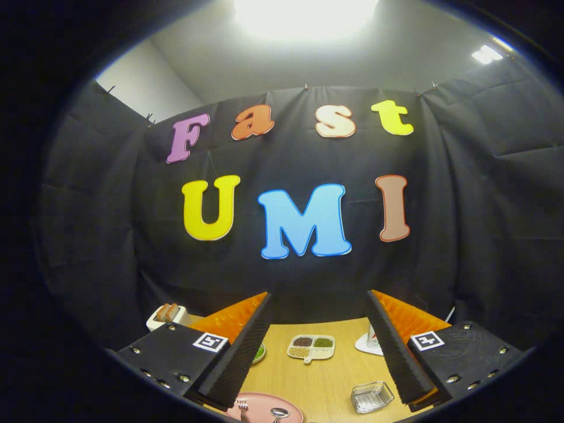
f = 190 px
Can you estimate how far the spot at pixel column 235, row 191 is from the spot at pixel column 257, row 216?
A: 29.4 cm
B: 15.3 cm
-> B
Range to the spot at pixel column 305, row 215?
A: 131.6 cm
B: 74.5 cm
C: 23.9 cm
D: 42.2 cm
-> B
what is distance of the spot at pixel column 235, row 191 to the camera
A: 79.1 cm
B: 37.0 cm
-> A
Taking 30 cm as the threshold, is the spot at pixel column 442, row 258 beyond it from the camera?
A: No
B: Yes
-> B
Find the distance between the spot at pixel column 343, row 195 and the camera.
A: 73.0 cm
B: 114.7 cm
-> A
